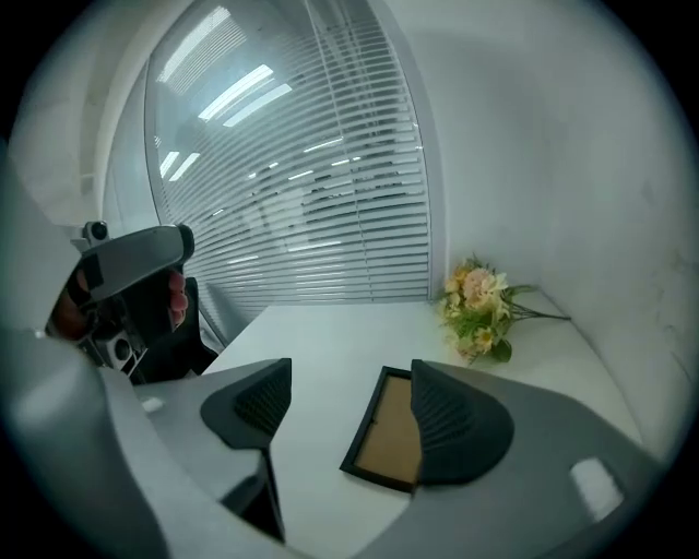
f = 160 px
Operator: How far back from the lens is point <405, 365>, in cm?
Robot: 23.8 cm
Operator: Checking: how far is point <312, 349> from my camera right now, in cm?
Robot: 31.1 cm
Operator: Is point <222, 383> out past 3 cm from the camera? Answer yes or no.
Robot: Yes
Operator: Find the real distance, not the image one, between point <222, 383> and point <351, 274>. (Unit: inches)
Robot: 15.7 in
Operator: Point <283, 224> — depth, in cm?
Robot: 41.8 cm
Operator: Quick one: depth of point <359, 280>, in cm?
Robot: 43.8 cm
